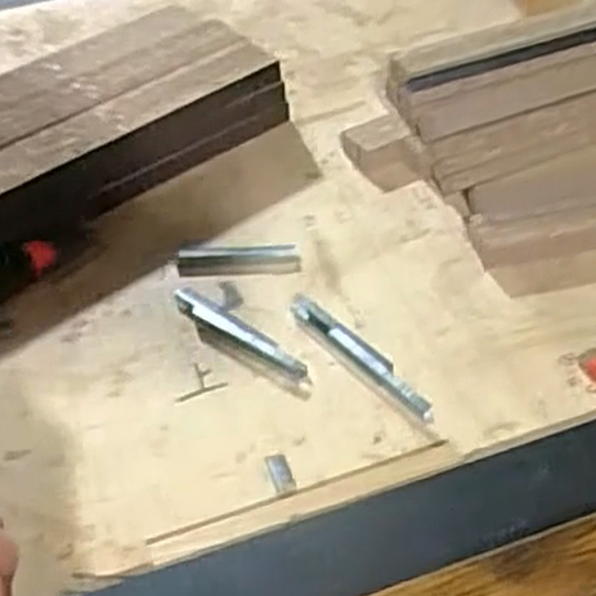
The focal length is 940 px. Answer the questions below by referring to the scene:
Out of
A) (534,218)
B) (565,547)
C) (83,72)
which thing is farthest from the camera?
(83,72)

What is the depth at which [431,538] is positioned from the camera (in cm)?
48.3

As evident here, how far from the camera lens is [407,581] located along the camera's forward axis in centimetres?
46.1

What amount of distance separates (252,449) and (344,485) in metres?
0.063

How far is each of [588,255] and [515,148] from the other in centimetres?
11.2

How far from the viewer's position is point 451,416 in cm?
57.3

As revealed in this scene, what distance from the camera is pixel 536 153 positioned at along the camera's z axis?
0.739 metres

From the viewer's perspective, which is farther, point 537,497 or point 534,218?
point 534,218

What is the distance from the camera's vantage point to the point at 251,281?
67.1 centimetres

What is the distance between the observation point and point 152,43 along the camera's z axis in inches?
32.04

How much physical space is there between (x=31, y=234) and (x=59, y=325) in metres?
0.085

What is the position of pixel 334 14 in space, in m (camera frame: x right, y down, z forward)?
(0.038, -0.300, 0.994)

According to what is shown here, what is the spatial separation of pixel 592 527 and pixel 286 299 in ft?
0.859

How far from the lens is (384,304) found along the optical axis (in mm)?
652

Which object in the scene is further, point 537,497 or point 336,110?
point 336,110

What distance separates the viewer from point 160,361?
623mm

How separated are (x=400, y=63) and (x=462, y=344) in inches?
11.19

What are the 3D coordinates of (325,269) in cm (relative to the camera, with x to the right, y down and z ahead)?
(1.9, -2.1, 67.9)

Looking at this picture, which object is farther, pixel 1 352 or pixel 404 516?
pixel 1 352

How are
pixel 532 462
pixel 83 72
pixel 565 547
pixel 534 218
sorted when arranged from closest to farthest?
pixel 565 547, pixel 532 462, pixel 534 218, pixel 83 72

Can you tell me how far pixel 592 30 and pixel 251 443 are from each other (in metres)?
0.485

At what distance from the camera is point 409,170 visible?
74.4 centimetres

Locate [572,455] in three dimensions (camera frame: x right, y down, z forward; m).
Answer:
(0.155, 0.088, 0.531)
